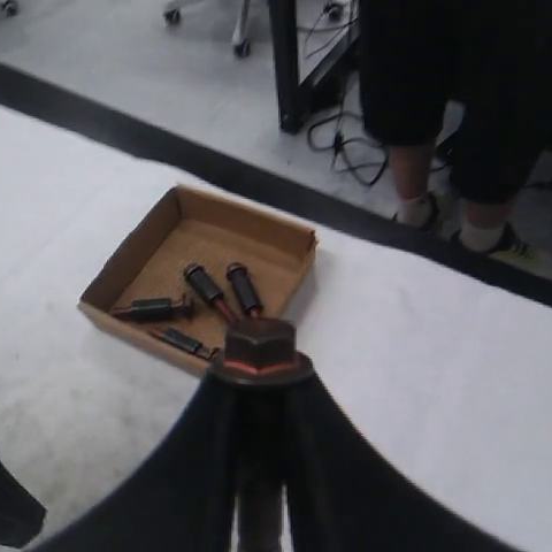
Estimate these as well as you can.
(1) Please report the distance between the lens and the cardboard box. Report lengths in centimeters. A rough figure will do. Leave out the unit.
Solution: 57
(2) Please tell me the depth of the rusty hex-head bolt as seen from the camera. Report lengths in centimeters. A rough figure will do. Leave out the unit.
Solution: 11
